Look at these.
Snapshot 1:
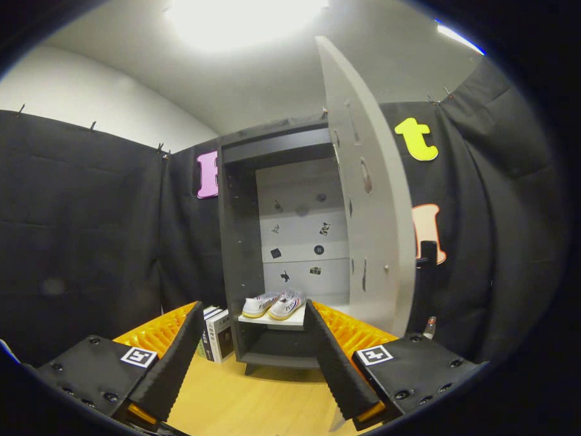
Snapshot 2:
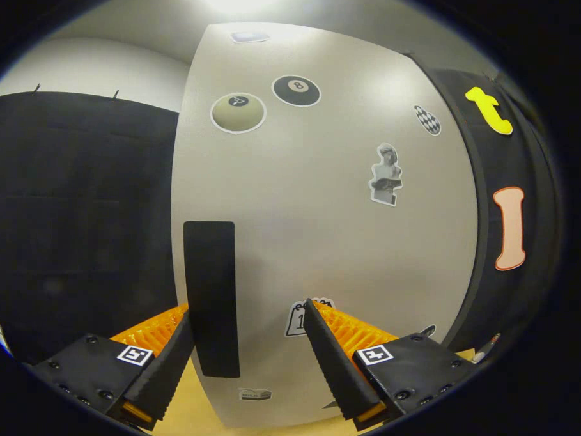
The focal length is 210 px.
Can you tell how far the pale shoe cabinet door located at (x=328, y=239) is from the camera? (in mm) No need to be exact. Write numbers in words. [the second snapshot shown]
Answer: one hundred sixty-two millimetres
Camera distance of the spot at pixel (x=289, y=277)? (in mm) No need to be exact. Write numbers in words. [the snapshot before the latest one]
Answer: seven hundred seventy-three millimetres
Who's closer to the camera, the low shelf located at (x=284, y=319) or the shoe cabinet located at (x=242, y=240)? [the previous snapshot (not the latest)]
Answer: the low shelf
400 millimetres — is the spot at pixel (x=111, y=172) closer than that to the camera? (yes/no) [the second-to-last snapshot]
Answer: no
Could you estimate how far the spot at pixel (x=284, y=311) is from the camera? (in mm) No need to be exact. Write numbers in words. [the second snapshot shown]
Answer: one hundred fifty millimetres
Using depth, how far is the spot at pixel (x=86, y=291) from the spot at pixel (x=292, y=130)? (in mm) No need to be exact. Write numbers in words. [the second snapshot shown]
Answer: nine hundred twelve millimetres
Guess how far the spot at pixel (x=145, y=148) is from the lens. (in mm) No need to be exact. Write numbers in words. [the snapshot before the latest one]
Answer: one thousand forty-nine millimetres
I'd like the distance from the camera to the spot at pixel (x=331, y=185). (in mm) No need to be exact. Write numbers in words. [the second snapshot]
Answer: one hundred sixty-five millimetres
